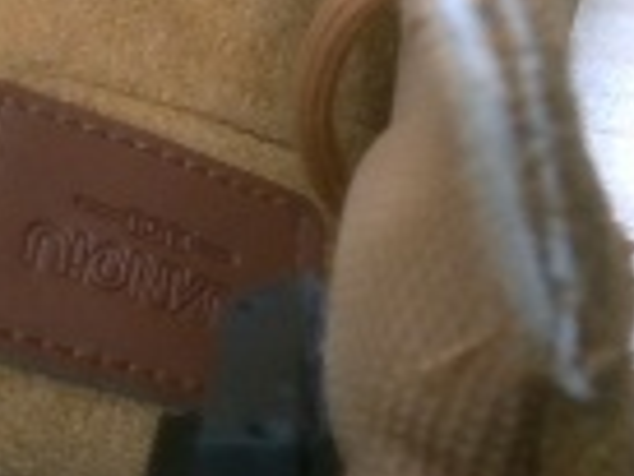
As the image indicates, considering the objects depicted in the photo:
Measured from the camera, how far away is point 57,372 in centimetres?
10.7

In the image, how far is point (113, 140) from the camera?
0.385ft

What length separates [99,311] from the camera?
0.110m

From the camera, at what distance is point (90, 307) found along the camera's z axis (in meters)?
0.112

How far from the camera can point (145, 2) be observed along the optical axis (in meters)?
0.125

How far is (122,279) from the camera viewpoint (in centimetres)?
11.2

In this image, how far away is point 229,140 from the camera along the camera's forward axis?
125mm
